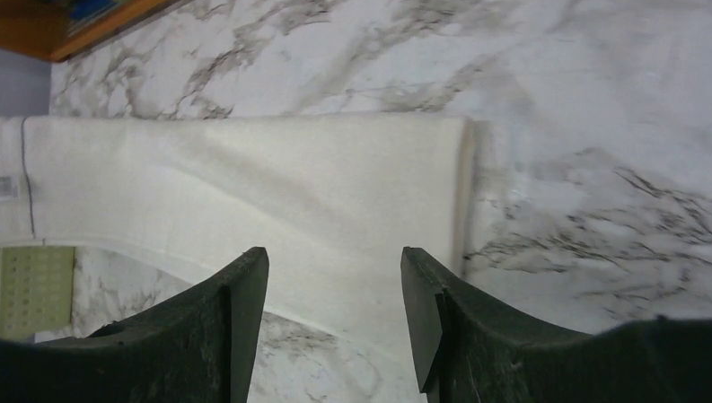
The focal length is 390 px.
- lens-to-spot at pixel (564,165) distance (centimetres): 19.3
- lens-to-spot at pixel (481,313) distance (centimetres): 8.2
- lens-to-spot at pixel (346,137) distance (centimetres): 27.5
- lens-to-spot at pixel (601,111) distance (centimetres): 18.5
